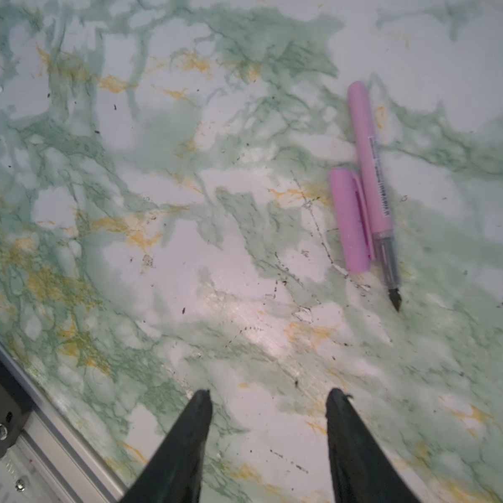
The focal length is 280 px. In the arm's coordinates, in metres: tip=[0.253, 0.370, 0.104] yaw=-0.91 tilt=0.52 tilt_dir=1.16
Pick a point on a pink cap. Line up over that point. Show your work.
Pink cap: pixel (351, 223)
Going straight down, the gripper lands at: (300, 326)
Gap right in the picture ≈ 0.031 m
Gap up in the picture ≈ 0.061 m
Picture right, in the arm's axes = (cos(yaw), sin(yaw)) = (cos(-0.91), sin(-0.91)) = (0.614, -0.790)
Picture up, in the arm's axes = (-sin(yaw), cos(yaw)) = (0.790, 0.614)
Move = gap right × picture right + gap up × picture up = 0.031 × (0.614, -0.790) + 0.061 × (0.790, 0.614) = (0.067, 0.013) m
New position = tip + move = (0.253, 0.370) + (0.067, 0.013) = (0.320, 0.383) m
Length of the move = √(0.067² + 0.013²) = 0.068 m
Already lined up (within 0.02 m)? 0.068 ≥ 0.02, so no
